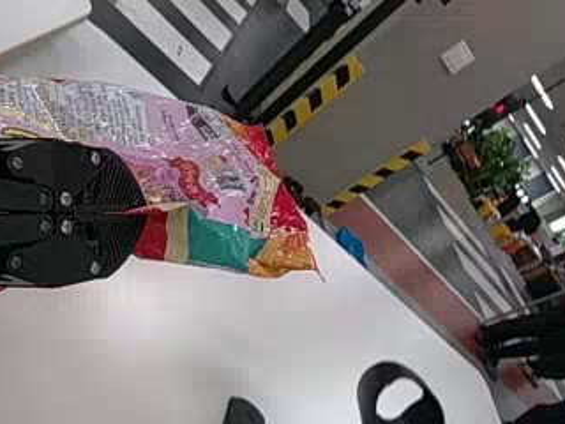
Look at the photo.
Ranking the spot at <323, 205> and the spot at <318, 400> by depth, the farther comes out as the spot at <323, 205>.
In this image, the depth of the spot at <295, 189> is roughly 2.40 m.
The segment joining the spot at <371, 297> and the spot at <435, 142> has a length of 1.74 m.
Judging by eye, the spot at <375, 310> is 0.74 m from the camera.
